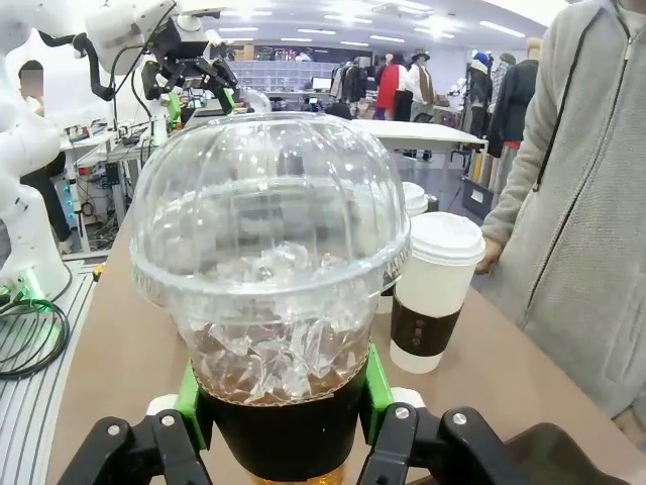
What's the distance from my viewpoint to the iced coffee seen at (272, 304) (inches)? ~3.1 inches.
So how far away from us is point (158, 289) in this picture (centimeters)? ~8.2 centimeters.
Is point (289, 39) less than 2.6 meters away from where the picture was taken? No.
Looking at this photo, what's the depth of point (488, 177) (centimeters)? ~309.9 centimeters.
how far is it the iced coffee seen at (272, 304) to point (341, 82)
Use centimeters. ~665.1 centimeters.
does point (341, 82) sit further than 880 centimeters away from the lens No.
